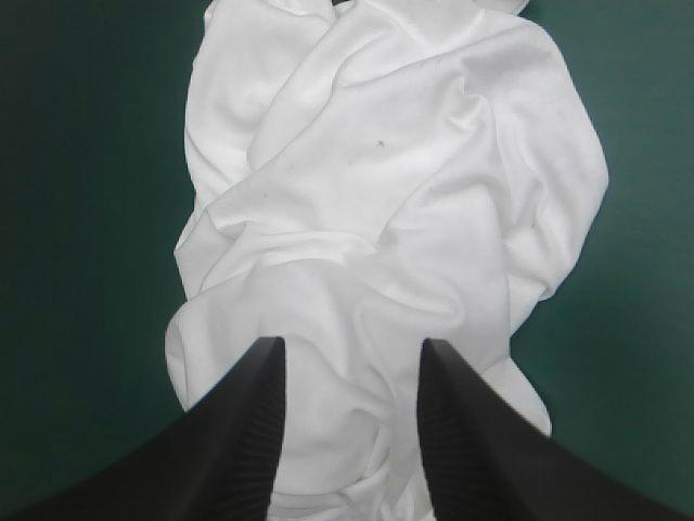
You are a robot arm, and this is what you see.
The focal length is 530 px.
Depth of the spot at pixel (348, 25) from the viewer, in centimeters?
28 cm
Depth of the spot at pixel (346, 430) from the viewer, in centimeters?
22 cm
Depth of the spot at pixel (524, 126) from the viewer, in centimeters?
25 cm
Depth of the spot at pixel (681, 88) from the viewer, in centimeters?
23 cm
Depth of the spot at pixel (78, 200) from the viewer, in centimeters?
37 cm
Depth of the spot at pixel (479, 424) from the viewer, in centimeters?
8 cm
